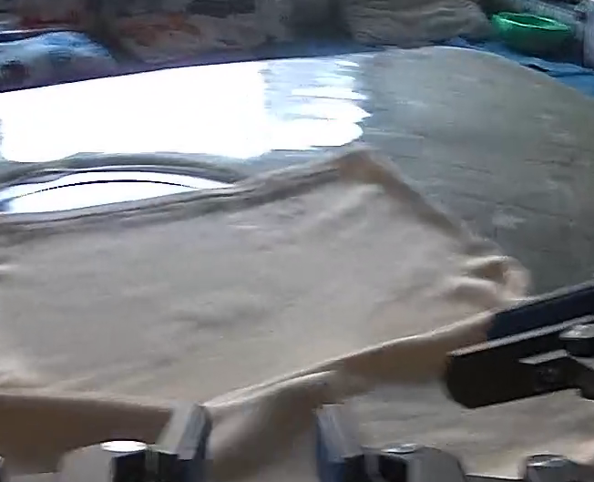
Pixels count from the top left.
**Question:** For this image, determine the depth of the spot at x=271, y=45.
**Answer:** 2137 mm or so.

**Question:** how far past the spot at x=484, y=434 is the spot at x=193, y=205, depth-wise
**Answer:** Something like 166 mm.

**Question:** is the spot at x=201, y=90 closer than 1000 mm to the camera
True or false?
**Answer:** True.

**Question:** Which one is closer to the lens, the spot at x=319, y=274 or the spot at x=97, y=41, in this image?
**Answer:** It's the spot at x=319, y=274.

